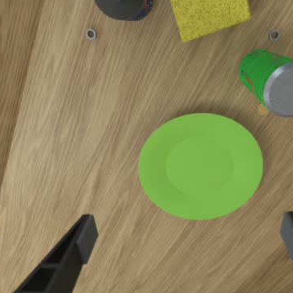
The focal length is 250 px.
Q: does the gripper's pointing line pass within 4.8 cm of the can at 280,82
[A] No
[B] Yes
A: [A]
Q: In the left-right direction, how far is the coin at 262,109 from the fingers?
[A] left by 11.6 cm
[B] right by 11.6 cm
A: [B]
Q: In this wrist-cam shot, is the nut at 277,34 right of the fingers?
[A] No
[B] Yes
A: [B]
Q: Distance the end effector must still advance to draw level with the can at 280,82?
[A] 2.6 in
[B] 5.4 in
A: [B]
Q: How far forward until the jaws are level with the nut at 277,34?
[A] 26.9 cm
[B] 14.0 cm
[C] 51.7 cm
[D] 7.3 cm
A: [A]
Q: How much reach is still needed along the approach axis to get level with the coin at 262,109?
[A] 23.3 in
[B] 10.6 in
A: [B]
